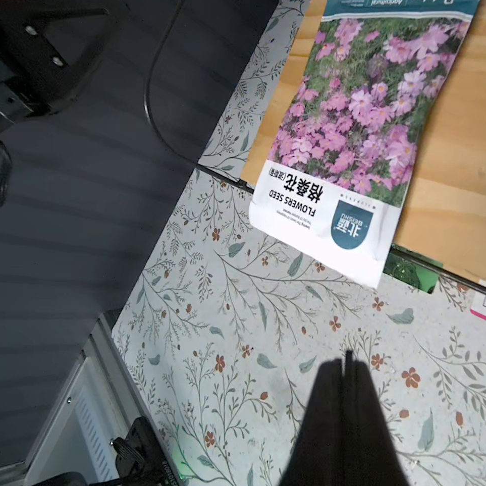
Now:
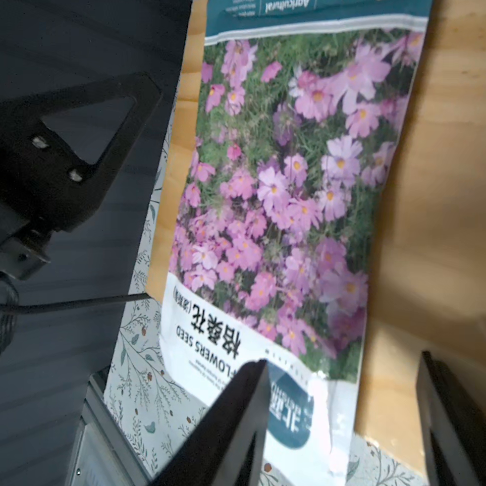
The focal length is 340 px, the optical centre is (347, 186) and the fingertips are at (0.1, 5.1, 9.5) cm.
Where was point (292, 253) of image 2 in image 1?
[369, 138]
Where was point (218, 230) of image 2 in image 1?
[314, 129]
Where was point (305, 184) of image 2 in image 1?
[384, 98]
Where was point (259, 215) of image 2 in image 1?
[347, 118]
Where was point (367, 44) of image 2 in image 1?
[436, 24]
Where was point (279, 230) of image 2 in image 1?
[361, 126]
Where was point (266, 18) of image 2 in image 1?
[370, 8]
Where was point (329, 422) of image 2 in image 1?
[380, 228]
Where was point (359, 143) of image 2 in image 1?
[424, 74]
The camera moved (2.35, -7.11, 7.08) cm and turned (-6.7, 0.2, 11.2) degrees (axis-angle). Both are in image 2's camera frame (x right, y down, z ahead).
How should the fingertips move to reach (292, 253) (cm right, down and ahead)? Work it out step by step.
Match in image 1: (369, 138)
Lens distortion: small
With the camera's turn undone = (369, 138) rotated by (6.7, -0.2, -11.2) degrees = (354, 93)
Parallax in y = 93 − 253 = -160 px
Pixels from centre = 93 − 186 = -93 px
Depth = (focal length × move down − pixels from centre × move ahead) / parallax = (340 × (-7.11) − (-93) × 7.08) / (-160) = (-2417.4 − (-658.44)) / (-160) = -1758.96 / (-160) = 11.0 cm
Right of the camera ≈ -1.7 cm
Down from the camera ≈ 2.0 cm
From the fingertips = (right, down, depth) − fingertips = (-1.7, 2.0, 11.0) − (0.1, 5.1, 9.5) = (-1.8, -3.1, 1.5) cm
Between the fingers? no
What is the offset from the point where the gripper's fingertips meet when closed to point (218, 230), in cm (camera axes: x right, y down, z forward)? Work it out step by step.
Match in image 1: (314, 129)
Lens distortion: small
With the camera's turn undone = (314, 129) rotated by (6.7, -0.2, -11.2) degrees = (297, 95)
Parallax in y = 95 − 230 = -135 px
Pixels from centre = 95 − 186 = -91 px
Depth = (focal length × move down − pixels from centre × move ahead) / parallax = (340 × (-7.11) − (-91) × 7.08) / (-135) = (-2417.4 − (-644.28)) / (-135) = -1773.12 / (-135) = 13.1 cm
Right of the camera = (x − centre x) × depth / focal length = (218 − 347) × 13.1 / 340 = -5.0 cm
Down from the camera = (y − centre y) × depth / focal length = (230 − 186) × 13.1 / 340 = 1.7 cm
From the fingertips = (right, down, depth) − fingertips = (-5.0, 1.7, 13.1) − (0.1, 5.1, 9.5) = (-5.1, -3.4, 3.6) cm
Between the fingers? no
